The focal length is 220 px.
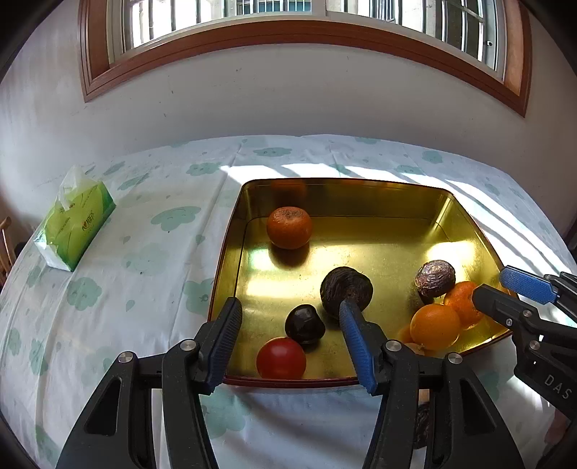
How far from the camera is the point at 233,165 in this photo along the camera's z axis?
0.336 metres

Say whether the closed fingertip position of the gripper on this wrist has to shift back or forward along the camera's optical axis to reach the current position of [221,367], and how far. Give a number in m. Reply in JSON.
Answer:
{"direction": "back", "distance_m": 0.056}

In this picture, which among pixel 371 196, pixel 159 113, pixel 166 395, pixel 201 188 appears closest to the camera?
pixel 166 395

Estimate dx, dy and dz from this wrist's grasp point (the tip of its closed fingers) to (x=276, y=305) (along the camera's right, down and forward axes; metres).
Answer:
(-0.010, 0.014, 0.038)

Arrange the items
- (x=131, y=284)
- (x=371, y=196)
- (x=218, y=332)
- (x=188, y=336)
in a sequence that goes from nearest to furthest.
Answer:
(x=218, y=332) → (x=188, y=336) → (x=131, y=284) → (x=371, y=196)

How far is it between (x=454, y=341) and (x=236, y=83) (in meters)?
0.629

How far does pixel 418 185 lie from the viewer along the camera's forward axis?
0.207m

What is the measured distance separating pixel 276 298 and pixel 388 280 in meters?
0.101

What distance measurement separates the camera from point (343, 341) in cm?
14.8

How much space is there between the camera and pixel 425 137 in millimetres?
504

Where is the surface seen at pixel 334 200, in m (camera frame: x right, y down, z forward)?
(0.047, -0.046, 0.227)

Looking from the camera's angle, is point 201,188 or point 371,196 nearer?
point 371,196

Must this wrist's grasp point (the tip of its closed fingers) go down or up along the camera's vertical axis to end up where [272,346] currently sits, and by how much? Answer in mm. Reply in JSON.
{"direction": "down", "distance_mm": 28}

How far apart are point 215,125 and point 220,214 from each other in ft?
1.348

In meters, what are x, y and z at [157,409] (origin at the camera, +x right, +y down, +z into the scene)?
(-0.095, 0.119, 0.104)

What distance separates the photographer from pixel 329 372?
0.132m

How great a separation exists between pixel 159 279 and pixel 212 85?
0.516 meters

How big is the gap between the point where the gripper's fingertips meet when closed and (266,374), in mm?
48

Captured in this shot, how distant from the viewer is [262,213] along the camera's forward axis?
0.771ft

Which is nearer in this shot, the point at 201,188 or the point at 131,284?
the point at 131,284

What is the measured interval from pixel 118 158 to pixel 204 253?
1.621 feet

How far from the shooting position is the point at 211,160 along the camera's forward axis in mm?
355

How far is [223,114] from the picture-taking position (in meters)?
0.497

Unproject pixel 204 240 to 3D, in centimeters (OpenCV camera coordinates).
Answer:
(-9.0, -0.4, 22.0)

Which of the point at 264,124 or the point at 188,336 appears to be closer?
the point at 188,336

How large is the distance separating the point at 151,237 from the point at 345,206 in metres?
0.225

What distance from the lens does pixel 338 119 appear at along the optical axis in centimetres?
50.1
